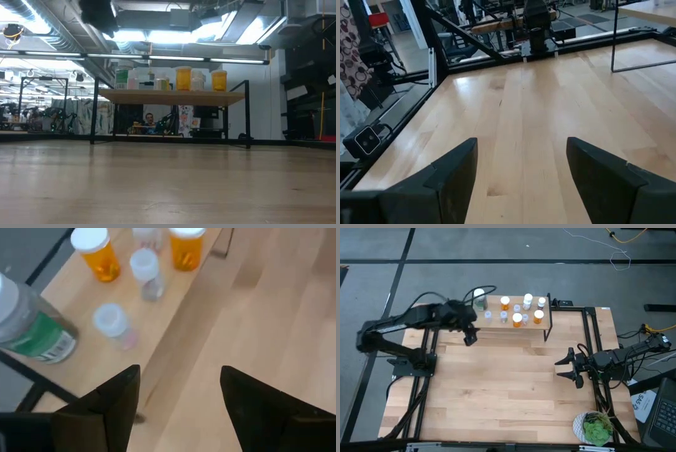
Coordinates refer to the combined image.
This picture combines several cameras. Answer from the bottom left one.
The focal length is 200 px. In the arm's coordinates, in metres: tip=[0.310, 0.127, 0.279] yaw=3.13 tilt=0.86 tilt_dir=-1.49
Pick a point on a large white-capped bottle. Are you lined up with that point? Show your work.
Large white-capped bottle: at (13, 321)
Spot straight below the gripper: (186, 430)
Offset right in the picture: about -0.139 m
Offset up in the picture: about 0.060 m
Picture right, in the arm's axes = (cos(yaw), sin(yaw)) = (cos(3.13), sin(3.13)) = (-1.000, 0.012)
Picture up, in the arm's axes = (-sin(yaw), cos(yaw)) = (-0.012, -1.000)
Move = offset right * picture right + offset up * picture up = -0.139 * (-1.000, 0.012) + 0.060 * (-0.012, -1.000) = (0.138, -0.062) m
Goal = tip + move = (0.310, 0.127) + (0.138, -0.062) = (0.448, 0.065) m
Length of the move = sqrt(0.138^2 + (-0.062)^2) = 0.151 m
Lined up (within 0.02 m)? 0.151 >= 0.02, so no
